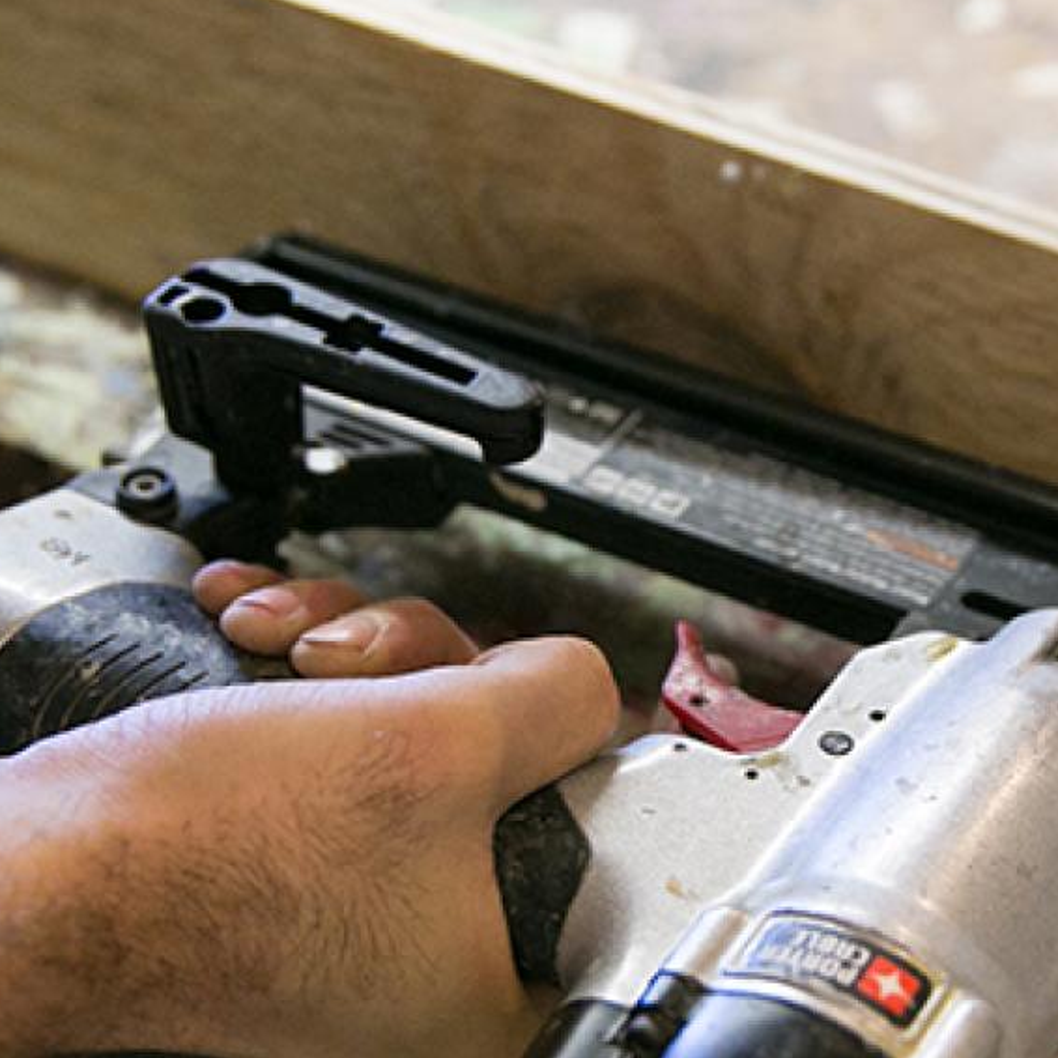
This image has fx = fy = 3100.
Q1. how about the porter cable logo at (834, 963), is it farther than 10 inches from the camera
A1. yes

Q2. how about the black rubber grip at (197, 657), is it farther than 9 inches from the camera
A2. yes

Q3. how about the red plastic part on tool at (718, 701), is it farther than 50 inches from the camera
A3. no

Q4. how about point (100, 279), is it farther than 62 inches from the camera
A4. no

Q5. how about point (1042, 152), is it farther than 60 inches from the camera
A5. no

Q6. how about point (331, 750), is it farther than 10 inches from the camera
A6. yes

